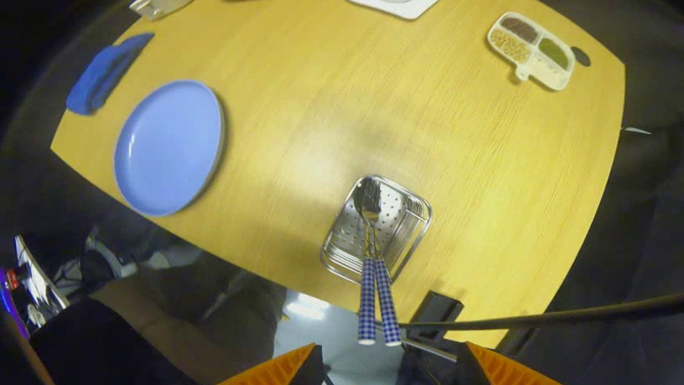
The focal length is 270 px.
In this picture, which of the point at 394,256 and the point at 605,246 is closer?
the point at 394,256

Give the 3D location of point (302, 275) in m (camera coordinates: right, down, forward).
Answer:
(-0.057, 0.125, 0.354)

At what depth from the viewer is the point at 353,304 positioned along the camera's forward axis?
0.35 meters

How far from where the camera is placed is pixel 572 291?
0.39 meters

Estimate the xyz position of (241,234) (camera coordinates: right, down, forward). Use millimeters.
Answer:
(-139, 59, 357)

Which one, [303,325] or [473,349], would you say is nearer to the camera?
[473,349]

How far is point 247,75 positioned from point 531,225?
477 millimetres

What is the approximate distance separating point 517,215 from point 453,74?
0.816 ft

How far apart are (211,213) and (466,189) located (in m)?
0.35

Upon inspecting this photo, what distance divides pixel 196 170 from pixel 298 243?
0.19 meters

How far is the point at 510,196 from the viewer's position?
0.33m

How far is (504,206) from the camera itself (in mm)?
329

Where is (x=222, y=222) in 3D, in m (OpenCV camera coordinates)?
(-0.168, 0.040, 0.358)

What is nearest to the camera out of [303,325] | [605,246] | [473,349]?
[473,349]

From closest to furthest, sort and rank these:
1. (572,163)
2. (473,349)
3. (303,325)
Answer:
(473,349) < (572,163) < (303,325)

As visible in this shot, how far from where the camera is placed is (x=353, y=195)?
339 millimetres

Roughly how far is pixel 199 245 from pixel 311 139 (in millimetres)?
233

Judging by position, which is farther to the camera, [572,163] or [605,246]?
[605,246]

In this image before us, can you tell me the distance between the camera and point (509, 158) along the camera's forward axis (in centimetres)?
32.7

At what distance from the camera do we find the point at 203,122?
342 millimetres

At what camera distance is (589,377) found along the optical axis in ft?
0.93

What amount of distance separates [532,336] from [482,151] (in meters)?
0.36

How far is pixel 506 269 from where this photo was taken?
0.33 metres
